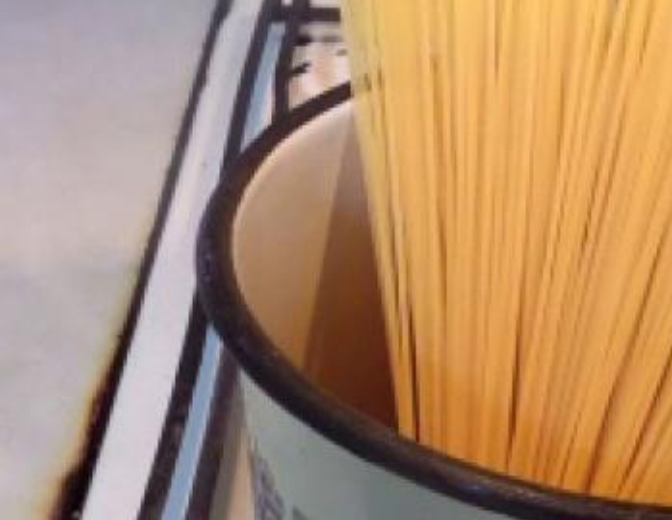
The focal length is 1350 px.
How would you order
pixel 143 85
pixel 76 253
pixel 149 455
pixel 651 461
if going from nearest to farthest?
1. pixel 651 461
2. pixel 149 455
3. pixel 76 253
4. pixel 143 85

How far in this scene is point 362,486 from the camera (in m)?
0.24

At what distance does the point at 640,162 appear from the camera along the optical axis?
268 mm

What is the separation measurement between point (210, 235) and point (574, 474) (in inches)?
3.7

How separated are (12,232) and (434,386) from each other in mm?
272

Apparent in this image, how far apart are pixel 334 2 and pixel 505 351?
393 mm

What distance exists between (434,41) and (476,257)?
0.05 m

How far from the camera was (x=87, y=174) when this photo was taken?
555mm

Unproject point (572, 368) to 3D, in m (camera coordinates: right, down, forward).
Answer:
(0.05, 0.02, 0.28)

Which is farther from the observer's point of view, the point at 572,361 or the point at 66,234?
the point at 66,234

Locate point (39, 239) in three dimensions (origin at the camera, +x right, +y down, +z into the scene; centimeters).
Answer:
(-11, -1, 52)

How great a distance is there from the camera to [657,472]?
0.28m

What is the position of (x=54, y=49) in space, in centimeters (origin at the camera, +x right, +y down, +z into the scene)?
(-13, -10, 64)

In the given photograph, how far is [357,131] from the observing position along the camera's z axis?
1.04ft

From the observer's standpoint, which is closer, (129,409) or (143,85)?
(129,409)

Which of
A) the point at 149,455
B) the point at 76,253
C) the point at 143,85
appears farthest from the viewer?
the point at 143,85

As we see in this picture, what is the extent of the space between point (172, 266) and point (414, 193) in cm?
22

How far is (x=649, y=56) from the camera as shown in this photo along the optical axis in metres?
0.27

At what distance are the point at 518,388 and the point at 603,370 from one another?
0.02m

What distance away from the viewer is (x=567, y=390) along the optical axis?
285 mm

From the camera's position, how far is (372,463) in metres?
0.23

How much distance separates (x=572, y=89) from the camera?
0.27 metres
